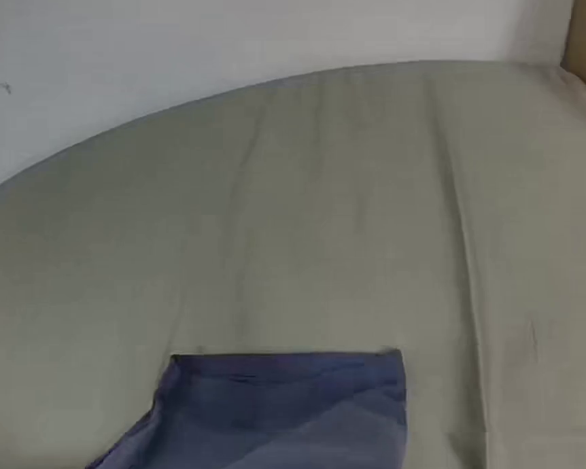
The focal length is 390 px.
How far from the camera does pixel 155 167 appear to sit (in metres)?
0.45

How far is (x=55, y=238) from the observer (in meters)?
0.41

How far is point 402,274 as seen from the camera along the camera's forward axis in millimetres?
267

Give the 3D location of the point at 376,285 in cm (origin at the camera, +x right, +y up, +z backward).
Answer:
(5.8, -3.5, -26.4)

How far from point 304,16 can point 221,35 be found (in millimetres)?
118

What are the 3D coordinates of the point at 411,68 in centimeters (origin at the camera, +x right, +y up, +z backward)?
(16.1, 25.4, -53.2)

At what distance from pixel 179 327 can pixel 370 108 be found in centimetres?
32.9

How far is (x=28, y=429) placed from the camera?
0.789 feet

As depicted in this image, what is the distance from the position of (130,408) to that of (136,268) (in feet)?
0.43

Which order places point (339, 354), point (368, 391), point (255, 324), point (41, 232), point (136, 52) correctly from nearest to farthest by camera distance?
1. point (368, 391)
2. point (339, 354)
3. point (255, 324)
4. point (41, 232)
5. point (136, 52)

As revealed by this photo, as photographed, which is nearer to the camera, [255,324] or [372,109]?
[255,324]

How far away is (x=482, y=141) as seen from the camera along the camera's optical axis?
1.225 feet

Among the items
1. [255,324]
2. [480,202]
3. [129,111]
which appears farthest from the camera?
[129,111]

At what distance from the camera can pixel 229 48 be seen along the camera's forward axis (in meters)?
0.55

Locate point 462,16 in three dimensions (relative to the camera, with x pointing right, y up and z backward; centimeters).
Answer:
(23.8, 35.8, -51.9)

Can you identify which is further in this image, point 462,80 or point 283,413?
point 462,80

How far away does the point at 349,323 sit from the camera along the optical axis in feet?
0.81

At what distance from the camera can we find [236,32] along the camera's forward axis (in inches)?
21.05

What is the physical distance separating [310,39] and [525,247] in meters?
0.44

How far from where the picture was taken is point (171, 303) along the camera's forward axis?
29.2 cm

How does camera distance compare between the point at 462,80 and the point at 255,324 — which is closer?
the point at 255,324

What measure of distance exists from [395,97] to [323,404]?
1.277ft

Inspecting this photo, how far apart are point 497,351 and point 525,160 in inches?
8.94
